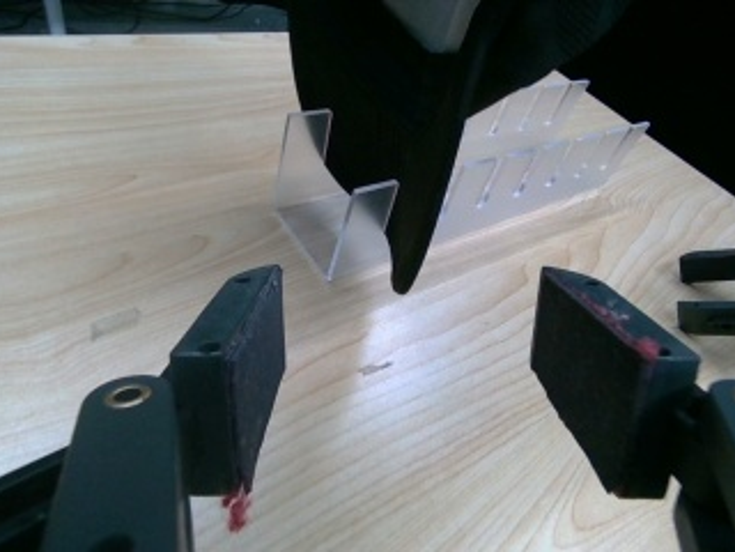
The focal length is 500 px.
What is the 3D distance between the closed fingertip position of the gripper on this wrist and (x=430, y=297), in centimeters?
18.7

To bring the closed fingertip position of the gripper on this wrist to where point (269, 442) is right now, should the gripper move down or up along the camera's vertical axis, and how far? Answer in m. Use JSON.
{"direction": "down", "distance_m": 0.065}

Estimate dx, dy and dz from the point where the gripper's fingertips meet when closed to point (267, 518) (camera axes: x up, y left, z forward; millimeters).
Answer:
(-88, 48, 82)

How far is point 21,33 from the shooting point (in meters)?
1.485

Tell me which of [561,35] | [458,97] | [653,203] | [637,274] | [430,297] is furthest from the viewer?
[653,203]

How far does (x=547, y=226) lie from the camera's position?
0.382 meters

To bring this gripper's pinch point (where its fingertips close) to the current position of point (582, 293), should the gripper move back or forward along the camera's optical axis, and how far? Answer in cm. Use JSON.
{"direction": "back", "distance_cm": 2.4}

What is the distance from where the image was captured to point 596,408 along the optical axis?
8.1 centimetres

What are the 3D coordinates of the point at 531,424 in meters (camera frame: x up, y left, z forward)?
(-0.077, -0.085, 0.259)

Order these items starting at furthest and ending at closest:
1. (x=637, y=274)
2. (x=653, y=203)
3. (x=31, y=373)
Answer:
1. (x=653, y=203)
2. (x=637, y=274)
3. (x=31, y=373)

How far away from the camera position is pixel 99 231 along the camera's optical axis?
26.6 centimetres

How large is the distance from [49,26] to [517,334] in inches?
64.37

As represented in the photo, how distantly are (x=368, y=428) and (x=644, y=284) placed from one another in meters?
0.252

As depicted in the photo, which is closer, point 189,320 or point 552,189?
point 189,320

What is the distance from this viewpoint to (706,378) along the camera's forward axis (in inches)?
12.44

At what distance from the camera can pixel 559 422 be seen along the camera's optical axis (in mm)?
264

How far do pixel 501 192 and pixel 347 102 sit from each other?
5.01 inches

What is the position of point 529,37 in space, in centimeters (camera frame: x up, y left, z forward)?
(6.4, -4.4, 13.4)

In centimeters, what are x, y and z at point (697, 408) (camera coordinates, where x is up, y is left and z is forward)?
(-1.9, -4.6, 7.0)

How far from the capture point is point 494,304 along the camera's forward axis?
310 mm

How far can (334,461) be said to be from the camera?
8.58 inches

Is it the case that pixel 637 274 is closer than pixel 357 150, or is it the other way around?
pixel 357 150

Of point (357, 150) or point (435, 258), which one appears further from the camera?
point (435, 258)

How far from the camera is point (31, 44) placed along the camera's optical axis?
361 mm

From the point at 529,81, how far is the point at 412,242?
0.256ft

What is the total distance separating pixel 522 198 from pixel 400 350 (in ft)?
0.540

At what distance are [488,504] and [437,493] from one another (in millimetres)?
24
